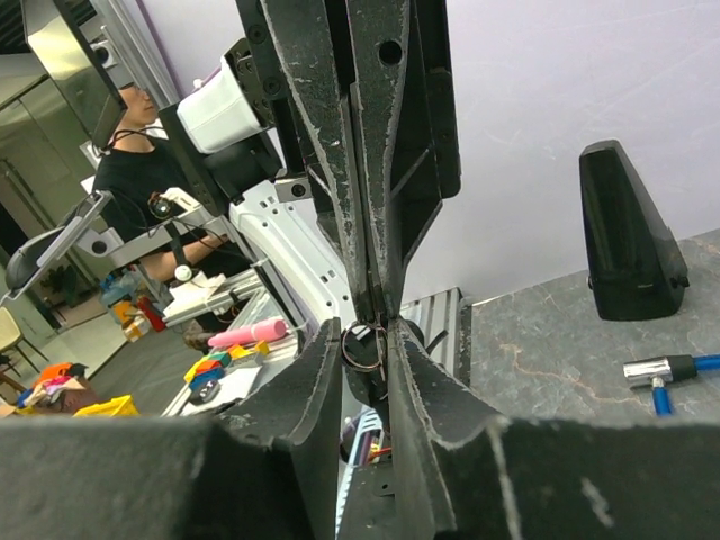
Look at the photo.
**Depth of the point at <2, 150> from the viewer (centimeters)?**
The depth of the point at <2, 150> is 465.8cm.

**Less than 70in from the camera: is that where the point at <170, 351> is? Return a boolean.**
false

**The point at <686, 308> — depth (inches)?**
The point at <686, 308> is at a depth of 20.9in.

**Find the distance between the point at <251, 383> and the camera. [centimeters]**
Along the camera's viewing axis, the point at <251, 383> is 84.5cm out.

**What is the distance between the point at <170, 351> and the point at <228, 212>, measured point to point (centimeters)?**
As the crow flies, the point at <170, 351> to the point at <228, 212> is 357.1cm.

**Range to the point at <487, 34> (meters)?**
The z-distance from the camera to the point at <487, 34> is 0.649m.

